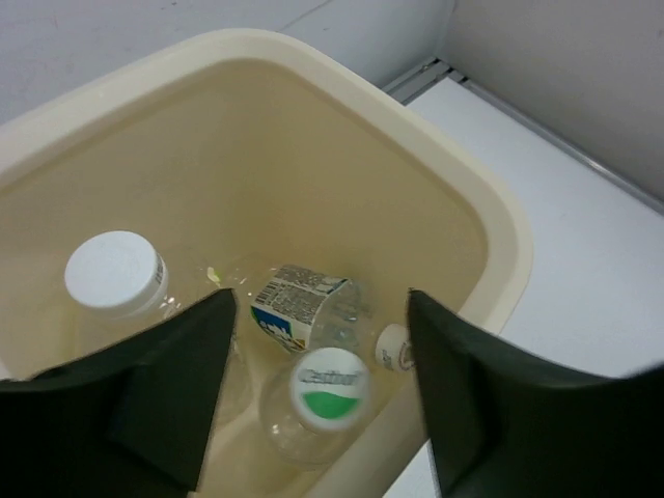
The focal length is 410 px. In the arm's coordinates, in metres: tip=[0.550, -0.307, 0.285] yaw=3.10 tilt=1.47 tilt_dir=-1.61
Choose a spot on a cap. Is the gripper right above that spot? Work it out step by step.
Cap: at (116, 275)
Where the gripper would land: (312, 431)
Gap right in the image ≈ -0.088 m
Gap up in the image ≈ 0.022 m
Image right, in the arm's axes = (cos(yaw), sin(yaw)) = (cos(3.10), sin(3.10)) = (-0.999, 0.042)
Image up, in the arm's axes = (-sin(yaw), cos(yaw)) = (-0.042, -0.999)
Move = gap right × image right + gap up × image up = -0.088 × (-0.999, 0.042) + 0.022 × (-0.042, -0.999) = (0.087, -0.026) m
Target = tip + move = (0.550, -0.307) + (0.087, -0.026) = (0.637, -0.333) m
Distance to move = √(0.087² + (-0.026)²) = 0.091 m
Lined up (within 0.02 m)? 0.091 ≥ 0.02, so no
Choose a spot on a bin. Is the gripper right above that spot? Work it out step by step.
Bin: at (233, 144)
Where the gripper would land: (312, 431)
Gap right in the image ≈ -0.053 m
Gap up in the image ≈ 0.127 m
Image right, in the arm's axes = (cos(yaw), sin(yaw)) = (cos(3.10), sin(3.10)) = (-0.999, 0.042)
Image up, in the arm's axes = (-sin(yaw), cos(yaw)) = (-0.042, -0.999)
Move = gap right × image right + gap up × image up = -0.053 × (-0.999, 0.042) + 0.127 × (-0.042, -0.999) = (0.048, -0.129) m
Target = tip + move = (0.550, -0.307) + (0.048, -0.129) = (0.598, -0.436) m
Distance to move = √(0.048² + (-0.129)²) = 0.138 m
Lined up (within 0.02 m)? 0.138 ≥ 0.02, so no
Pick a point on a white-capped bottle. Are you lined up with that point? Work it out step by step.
White-capped bottle: at (309, 310)
Where the gripper would land: (312, 431)
Gap right in the image ≈ -0.004 m
Gap up in the image ≈ 0.060 m
Image right, in the arm's axes = (cos(yaw), sin(yaw)) = (cos(3.10), sin(3.10)) = (-0.999, 0.042)
Image up, in the arm's axes = (-sin(yaw), cos(yaw)) = (-0.042, -0.999)
Move = gap right × image right + gap up × image up = -0.004 × (-0.999, 0.042) + 0.060 × (-0.042, -0.999) = (0.001, -0.060) m
Target = tip + move = (0.550, -0.307) + (0.001, -0.060) = (0.551, -0.367) m
Distance to move = √(0.001² + (-0.060)²) = 0.060 m
Lined up (within 0.02 m)? 0.060 ≥ 0.02, so no
